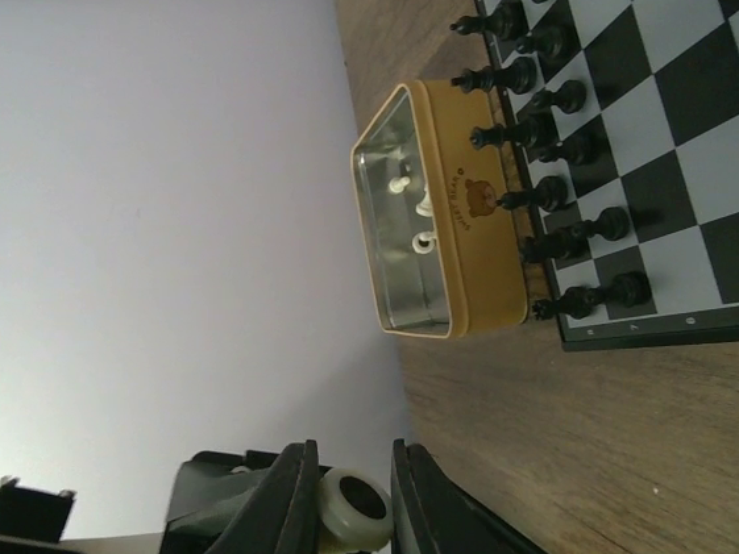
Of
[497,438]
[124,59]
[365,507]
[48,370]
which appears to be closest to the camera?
[365,507]

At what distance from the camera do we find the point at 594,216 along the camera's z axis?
0.257 meters

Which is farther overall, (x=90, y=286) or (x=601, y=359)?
(x=90, y=286)

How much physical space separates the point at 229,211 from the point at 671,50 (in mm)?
578

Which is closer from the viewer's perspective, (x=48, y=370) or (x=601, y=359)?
(x=601, y=359)

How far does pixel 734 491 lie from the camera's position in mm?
225

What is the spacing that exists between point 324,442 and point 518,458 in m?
0.351

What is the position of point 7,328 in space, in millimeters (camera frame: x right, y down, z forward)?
(-449, 64, 611)

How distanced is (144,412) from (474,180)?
522 millimetres

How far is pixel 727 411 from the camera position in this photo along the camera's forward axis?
0.729 ft

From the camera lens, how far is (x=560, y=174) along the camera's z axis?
0.277 meters

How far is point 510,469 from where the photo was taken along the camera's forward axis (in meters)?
0.424

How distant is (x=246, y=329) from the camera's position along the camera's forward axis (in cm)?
68.5

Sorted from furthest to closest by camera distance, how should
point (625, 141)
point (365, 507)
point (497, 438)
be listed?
point (497, 438) → point (625, 141) → point (365, 507)

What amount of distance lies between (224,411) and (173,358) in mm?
97

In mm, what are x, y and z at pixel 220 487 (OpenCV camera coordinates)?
(-38, 54, 128)

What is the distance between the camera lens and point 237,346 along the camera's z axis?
0.680m

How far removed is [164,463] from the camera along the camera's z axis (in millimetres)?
644

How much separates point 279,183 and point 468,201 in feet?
1.370

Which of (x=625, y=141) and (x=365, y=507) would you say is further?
(x=625, y=141)

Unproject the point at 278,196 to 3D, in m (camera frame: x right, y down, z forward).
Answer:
(-0.126, -0.111, 0.710)

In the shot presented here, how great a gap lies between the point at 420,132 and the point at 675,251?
0.180 meters

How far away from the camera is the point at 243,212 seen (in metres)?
0.697
